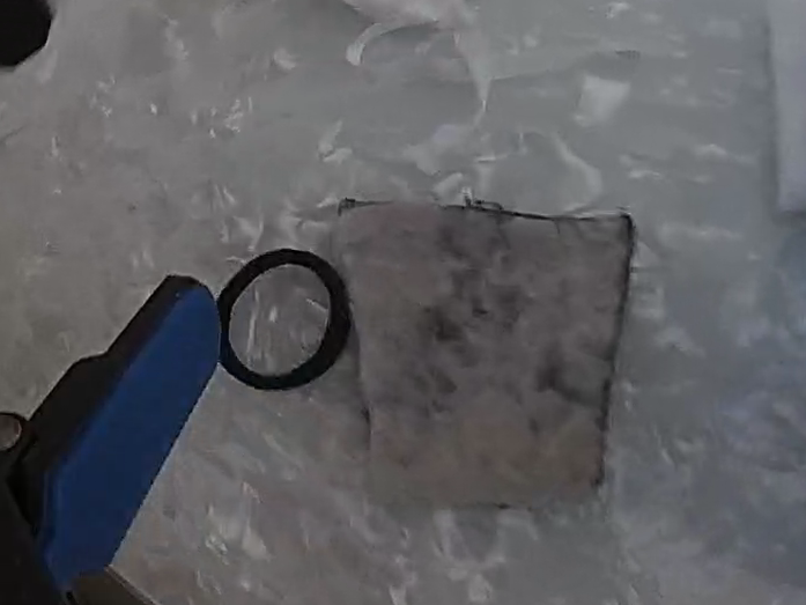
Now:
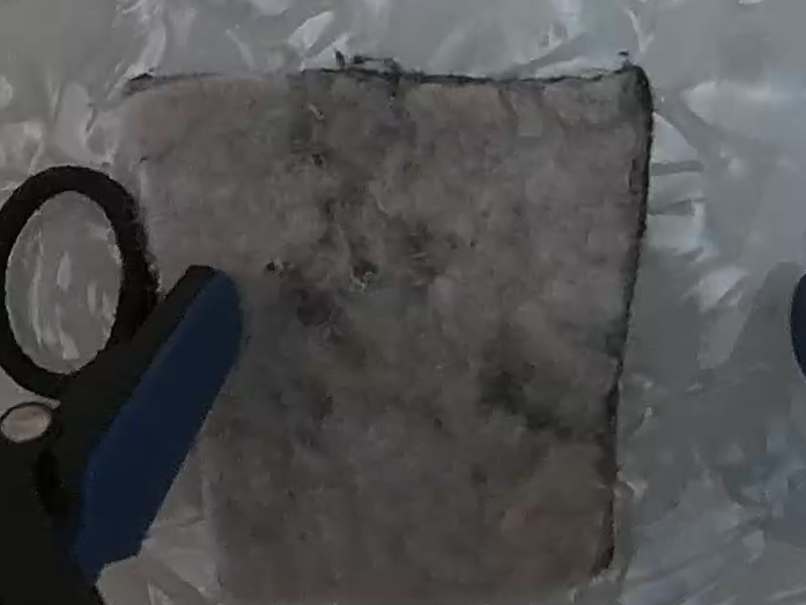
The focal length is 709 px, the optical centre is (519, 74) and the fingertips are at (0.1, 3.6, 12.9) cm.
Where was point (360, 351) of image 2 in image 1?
[473, 356]
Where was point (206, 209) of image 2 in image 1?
[388, 276]
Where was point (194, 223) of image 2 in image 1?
[380, 284]
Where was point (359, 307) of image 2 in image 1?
[475, 332]
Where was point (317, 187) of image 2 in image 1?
[454, 268]
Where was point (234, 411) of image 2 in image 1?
[394, 390]
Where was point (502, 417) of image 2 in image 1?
[549, 392]
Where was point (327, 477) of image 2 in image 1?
[448, 425]
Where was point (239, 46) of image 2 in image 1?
[402, 188]
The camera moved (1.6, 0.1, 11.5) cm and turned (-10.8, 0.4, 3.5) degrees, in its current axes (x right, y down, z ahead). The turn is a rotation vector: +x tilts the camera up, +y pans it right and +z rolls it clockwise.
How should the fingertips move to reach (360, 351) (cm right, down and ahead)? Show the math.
Same point in image 1: (473, 356)
Lens distortion: significant, but it mostly cancels in the depth
Corrected for the turn = (473, 356) rotated by (10.8, -0.4, -3.5) degrees = (483, 213)
Disparity in y = 213 − 351 = -138 px
Pixels from centre = 213 − 74 = 139 px
Depth = (focal length × move down − pixels from centre × move ahead) ÷ disparity = (709 × 0.1 − 139 × 11.5) ÷ (-138) = (70.9 − 1598.5) ÷ (-138) = -1527.6 ÷ (-138) = 11.1 cm
Right of the camera ≈ -2.7 cm
Down from the camera ≈ 4.7 cm
From the fingertips = (right, down, depth) − fingertips = (-2.7, 4.7, 11.1) − (0.1, 3.6, 12.9) = (-2.8, 1.1, -1.8) cm
Between the fingers? maybe
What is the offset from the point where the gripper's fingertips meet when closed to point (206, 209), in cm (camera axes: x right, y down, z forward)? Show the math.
Same point in image 1: (388, 276)
Lens distortion: too large to triangulate
Depth by eye ≈ 12.3 cm
Right of the camera ≈ -5.9 cm
Down from the camera ≈ 2.6 cm
From the fingertips = (right, down, depth) − fingertips = (-5.9, 2.6, 12.3) − (0.1, 3.6, 12.9) = (-6.0, -1.0, -0.6) cm
Between the fingers? no
